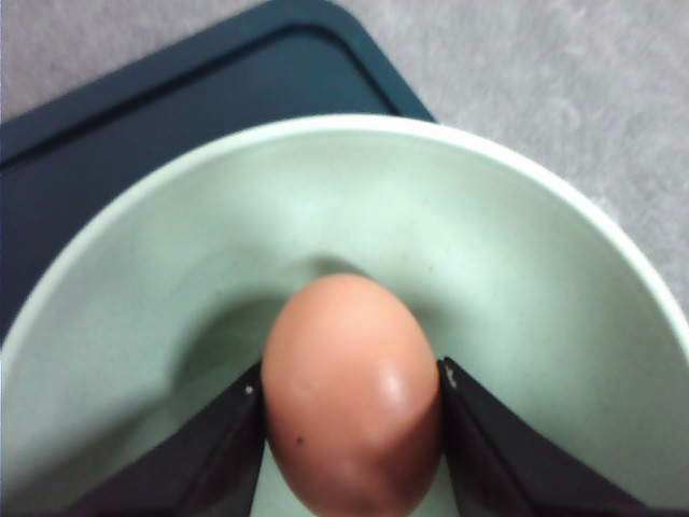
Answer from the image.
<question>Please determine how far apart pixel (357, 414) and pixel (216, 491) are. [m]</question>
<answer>approx. 0.028 meters</answer>
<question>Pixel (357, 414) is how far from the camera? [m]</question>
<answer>approx. 0.094 meters</answer>
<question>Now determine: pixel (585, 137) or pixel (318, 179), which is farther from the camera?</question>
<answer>pixel (585, 137)</answer>
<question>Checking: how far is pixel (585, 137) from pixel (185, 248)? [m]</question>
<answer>approx. 0.157 meters</answer>
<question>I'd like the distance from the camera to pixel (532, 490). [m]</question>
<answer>approx. 0.073 meters</answer>
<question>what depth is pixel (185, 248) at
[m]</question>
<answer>approx. 0.114 meters</answer>
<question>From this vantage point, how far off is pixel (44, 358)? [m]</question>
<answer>approx. 0.091 meters</answer>
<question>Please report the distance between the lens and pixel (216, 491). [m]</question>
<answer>approx. 0.084 meters</answer>
